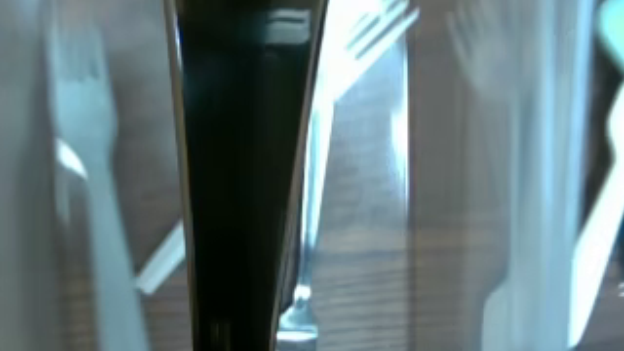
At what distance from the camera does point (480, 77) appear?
It's about 30 centimetres away.

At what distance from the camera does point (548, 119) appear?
It's about 31 centimetres away.

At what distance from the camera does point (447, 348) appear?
It's about 31 centimetres away.

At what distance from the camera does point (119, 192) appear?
It's about 28 centimetres away.

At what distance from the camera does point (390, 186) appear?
It's about 30 centimetres away.

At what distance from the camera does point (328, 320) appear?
It's about 30 centimetres away.

